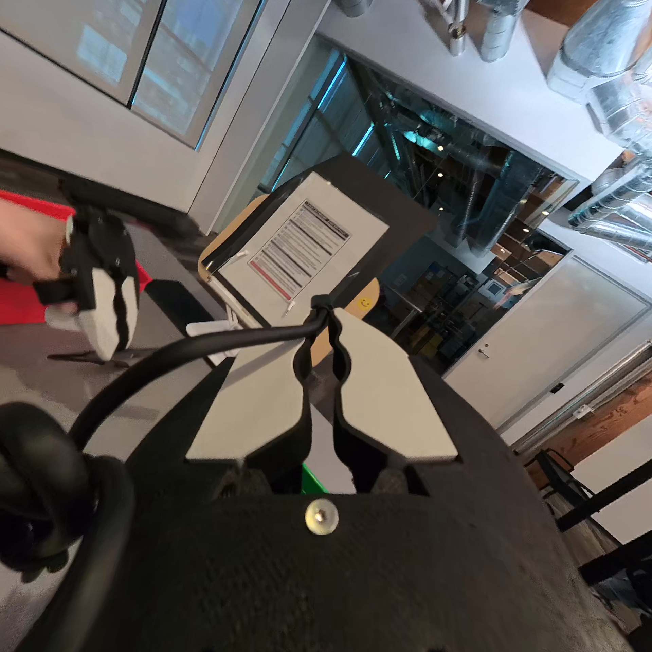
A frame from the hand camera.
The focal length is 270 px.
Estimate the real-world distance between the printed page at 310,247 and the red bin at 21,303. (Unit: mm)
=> About 430 millimetres.
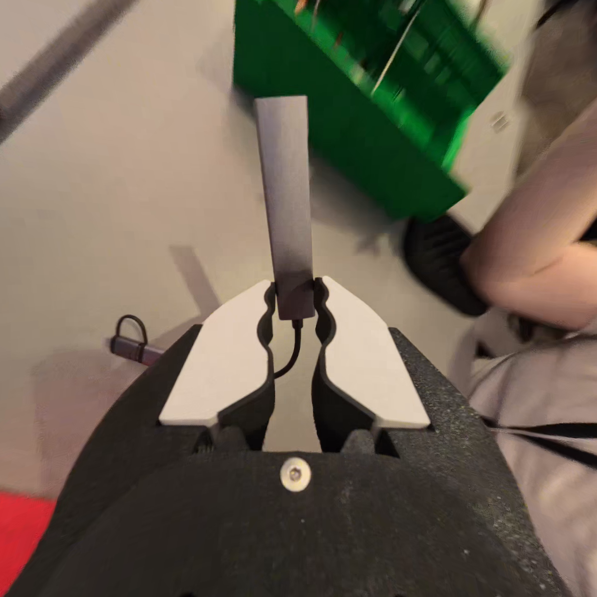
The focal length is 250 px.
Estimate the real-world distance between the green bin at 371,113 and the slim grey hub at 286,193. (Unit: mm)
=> About 192 millimetres.
